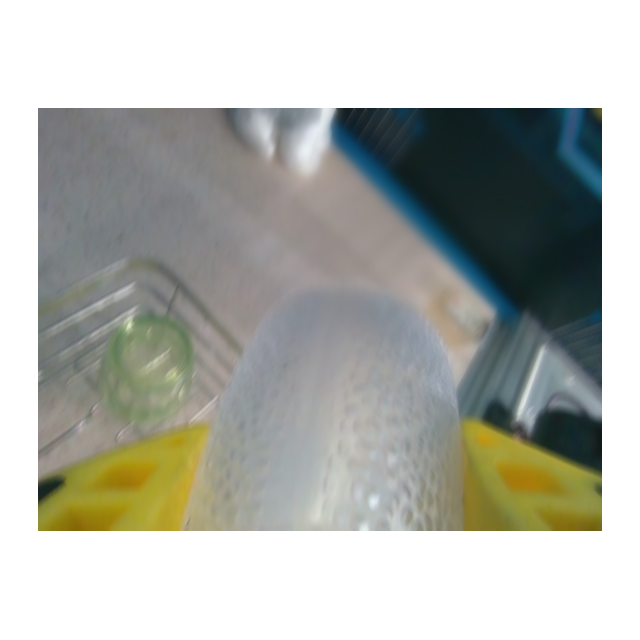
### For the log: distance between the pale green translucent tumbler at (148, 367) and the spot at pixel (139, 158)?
About 0.315 m apart.

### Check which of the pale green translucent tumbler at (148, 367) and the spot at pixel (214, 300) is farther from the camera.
The spot at pixel (214, 300) is the farther one.

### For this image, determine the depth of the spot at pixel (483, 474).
Roughly 0.064 m from the viewpoint.

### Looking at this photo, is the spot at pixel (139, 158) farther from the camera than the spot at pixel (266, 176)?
nope

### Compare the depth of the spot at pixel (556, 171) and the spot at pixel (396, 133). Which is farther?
The spot at pixel (396, 133) is deeper.

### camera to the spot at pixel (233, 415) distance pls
The spot at pixel (233, 415) sits about 0.071 m away.

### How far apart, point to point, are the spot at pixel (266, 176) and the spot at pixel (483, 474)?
Estimated: 0.502 m.

